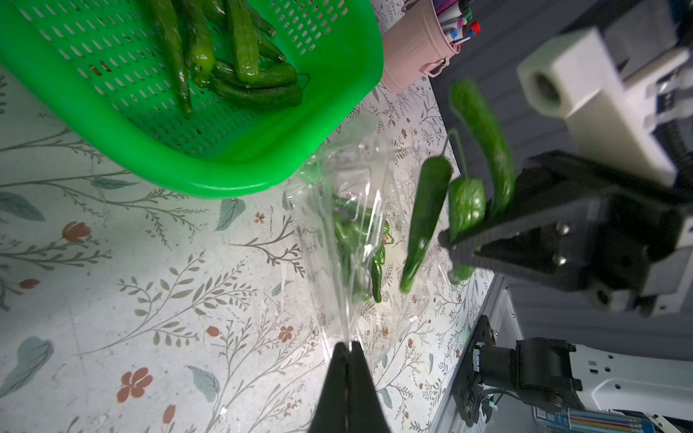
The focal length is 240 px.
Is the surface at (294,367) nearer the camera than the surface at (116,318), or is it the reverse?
The surface at (116,318), by the look of it.
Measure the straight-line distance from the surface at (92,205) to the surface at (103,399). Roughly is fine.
Somewhere around 11 cm.
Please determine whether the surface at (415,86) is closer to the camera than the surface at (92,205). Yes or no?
No
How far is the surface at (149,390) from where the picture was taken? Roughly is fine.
Looks like 15 cm.
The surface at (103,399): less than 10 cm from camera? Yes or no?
No
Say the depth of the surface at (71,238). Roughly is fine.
Maybe 14 cm.
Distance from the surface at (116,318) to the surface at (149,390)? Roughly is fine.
Roughly 5 cm in a straight line.
